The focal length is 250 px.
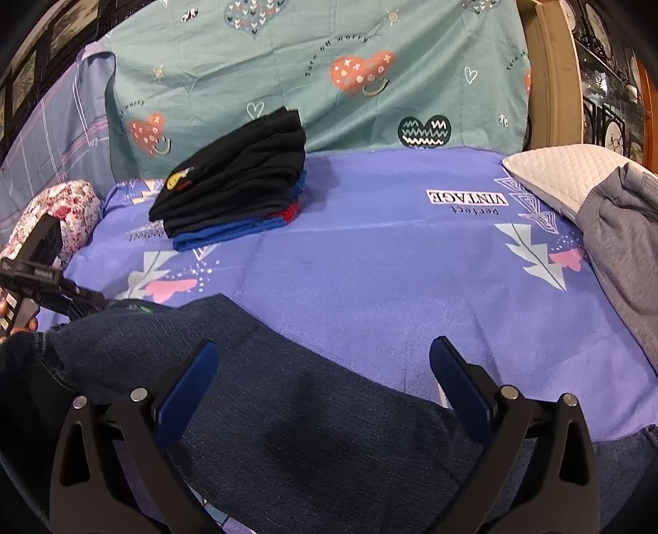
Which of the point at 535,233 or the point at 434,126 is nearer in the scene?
the point at 535,233

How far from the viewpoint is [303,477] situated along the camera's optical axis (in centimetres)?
12.0

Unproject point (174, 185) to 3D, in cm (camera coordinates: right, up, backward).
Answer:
(-23.0, 12.6, -32.2)

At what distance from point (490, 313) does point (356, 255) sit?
0.17 meters

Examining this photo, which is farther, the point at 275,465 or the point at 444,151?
the point at 444,151

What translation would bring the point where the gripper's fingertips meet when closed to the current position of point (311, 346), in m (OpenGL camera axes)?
(-0.013, -0.032, -0.084)

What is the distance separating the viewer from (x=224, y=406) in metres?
0.16

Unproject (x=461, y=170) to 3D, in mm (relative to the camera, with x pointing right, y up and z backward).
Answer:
(290, 209, -456)

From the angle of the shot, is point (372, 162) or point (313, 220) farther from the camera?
point (372, 162)

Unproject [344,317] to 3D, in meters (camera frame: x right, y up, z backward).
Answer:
(0.018, -0.046, -0.237)

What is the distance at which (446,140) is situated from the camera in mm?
547

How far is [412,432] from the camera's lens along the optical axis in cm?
13.5

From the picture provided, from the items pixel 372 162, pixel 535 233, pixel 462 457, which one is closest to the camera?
pixel 462 457

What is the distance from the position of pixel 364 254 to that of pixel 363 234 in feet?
0.14

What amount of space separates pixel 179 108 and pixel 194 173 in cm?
37.0

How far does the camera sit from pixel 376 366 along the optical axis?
190 millimetres

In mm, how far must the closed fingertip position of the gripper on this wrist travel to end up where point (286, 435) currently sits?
83

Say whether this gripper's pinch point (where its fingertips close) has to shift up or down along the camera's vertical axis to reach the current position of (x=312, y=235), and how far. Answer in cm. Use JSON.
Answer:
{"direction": "up", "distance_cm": 8.2}

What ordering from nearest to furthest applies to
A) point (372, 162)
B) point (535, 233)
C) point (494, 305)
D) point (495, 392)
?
1. point (495, 392)
2. point (494, 305)
3. point (535, 233)
4. point (372, 162)

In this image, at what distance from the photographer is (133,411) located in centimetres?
5.2

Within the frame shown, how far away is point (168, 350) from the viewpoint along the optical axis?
0.531 ft

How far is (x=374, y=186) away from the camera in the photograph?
0.43 meters

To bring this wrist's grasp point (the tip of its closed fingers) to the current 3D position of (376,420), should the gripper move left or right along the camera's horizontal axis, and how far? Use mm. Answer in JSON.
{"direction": "right", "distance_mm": 33}

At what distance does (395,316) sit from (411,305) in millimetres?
22

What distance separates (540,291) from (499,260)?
75 mm

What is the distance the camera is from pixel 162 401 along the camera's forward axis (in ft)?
0.20

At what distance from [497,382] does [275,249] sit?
0.30m
